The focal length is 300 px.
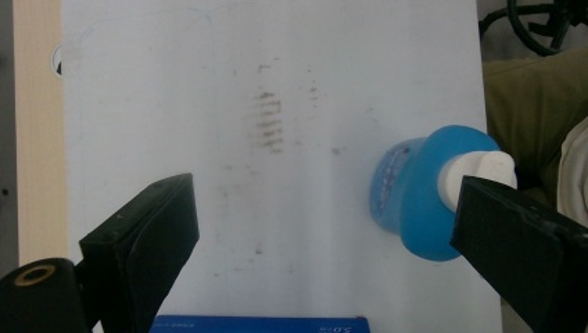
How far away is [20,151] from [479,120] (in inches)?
22.58

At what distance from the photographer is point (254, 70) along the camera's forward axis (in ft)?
1.166

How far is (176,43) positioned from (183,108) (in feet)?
0.268

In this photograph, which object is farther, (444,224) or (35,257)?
(35,257)

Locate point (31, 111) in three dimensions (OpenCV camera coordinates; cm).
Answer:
(-35.3, -7.4, 40.0)

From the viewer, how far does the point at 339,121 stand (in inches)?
13.47

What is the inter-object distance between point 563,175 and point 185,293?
0.529m

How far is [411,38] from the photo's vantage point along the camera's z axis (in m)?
0.336

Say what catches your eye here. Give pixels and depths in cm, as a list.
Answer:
- bottle (423, 190): 16.9 cm

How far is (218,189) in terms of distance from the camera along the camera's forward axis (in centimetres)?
35.6

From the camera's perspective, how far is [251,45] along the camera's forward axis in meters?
0.357

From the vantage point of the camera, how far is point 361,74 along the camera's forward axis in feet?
1.119

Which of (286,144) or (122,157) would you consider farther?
(122,157)

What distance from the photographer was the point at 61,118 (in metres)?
0.392

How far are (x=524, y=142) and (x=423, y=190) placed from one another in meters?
0.393

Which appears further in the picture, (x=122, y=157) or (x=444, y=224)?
(x=122, y=157)

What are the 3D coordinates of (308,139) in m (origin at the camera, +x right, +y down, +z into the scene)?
(0.016, -0.031, 0.345)

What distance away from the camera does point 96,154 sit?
0.376m
